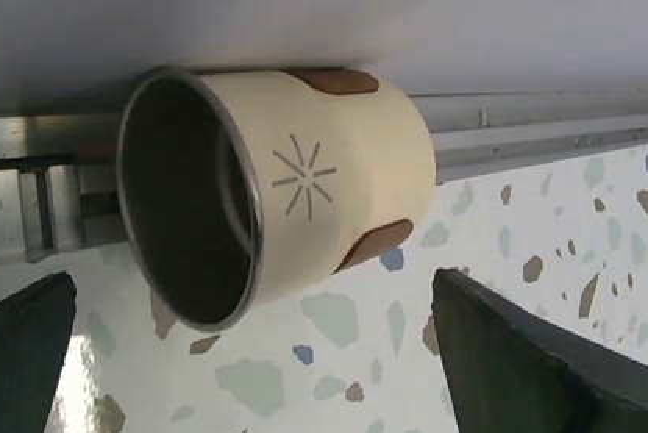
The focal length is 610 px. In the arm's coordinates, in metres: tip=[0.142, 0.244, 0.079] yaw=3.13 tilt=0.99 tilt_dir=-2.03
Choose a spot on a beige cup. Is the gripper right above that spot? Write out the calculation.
Beige cup: at (266, 182)
Going straight down, the gripper lands at: (153, 255)
Offset right in the picture ≈ 0.006 m
Offset up in the picture ≈ 0.024 m
Picture right, in the arm's axes = (cos(yaw), sin(yaw)) = (cos(3.13), sin(3.13)) = (-1.000, 0.012)
Picture up, in the arm's axes = (-sin(yaw), cos(yaw)) = (-0.012, -1.000)
Move = offset right × picture right + offset up × picture up = 0.006 × (-1.000, 0.012) + 0.024 × (-0.012, -1.000) = (-0.006, -0.024) m
Goal = tip + move = (0.142, 0.244) + (-0.006, -0.024) = (0.136, 0.220) m
Length of the move = √((-0.006)² + (-0.024)²) = 0.025 m
Lined up (within 0.02 m)? 0.025 ≥ 0.02, so no
